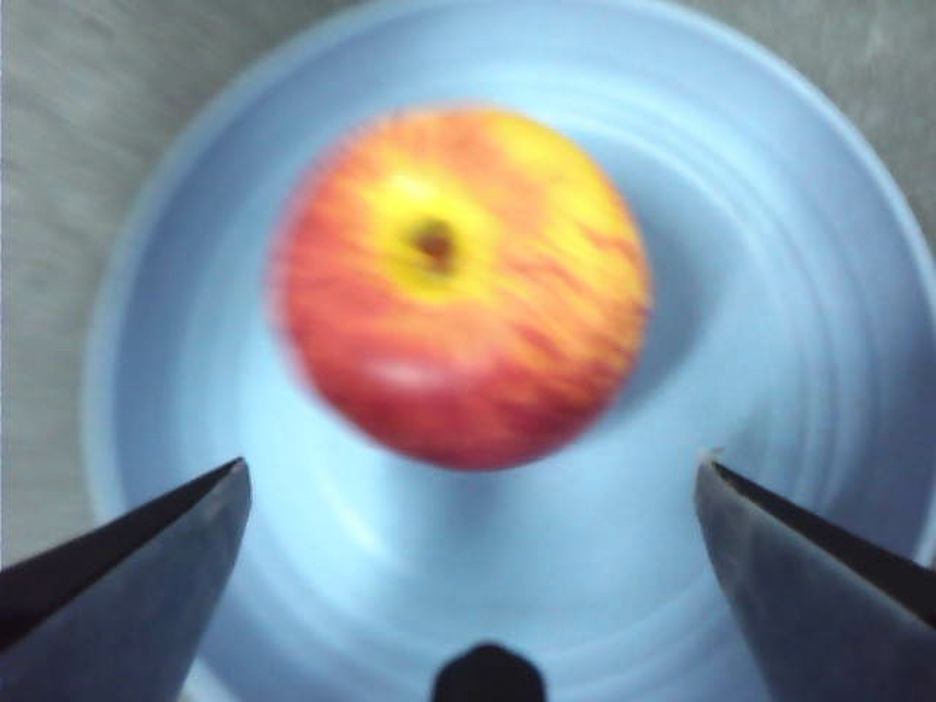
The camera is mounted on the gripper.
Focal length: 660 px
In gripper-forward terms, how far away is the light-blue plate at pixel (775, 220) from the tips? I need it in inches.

Approx. 2in

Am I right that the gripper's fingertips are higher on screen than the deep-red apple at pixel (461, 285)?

No

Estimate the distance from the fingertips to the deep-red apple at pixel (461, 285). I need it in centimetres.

Approx. 5cm

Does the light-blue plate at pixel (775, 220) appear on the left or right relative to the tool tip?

Right

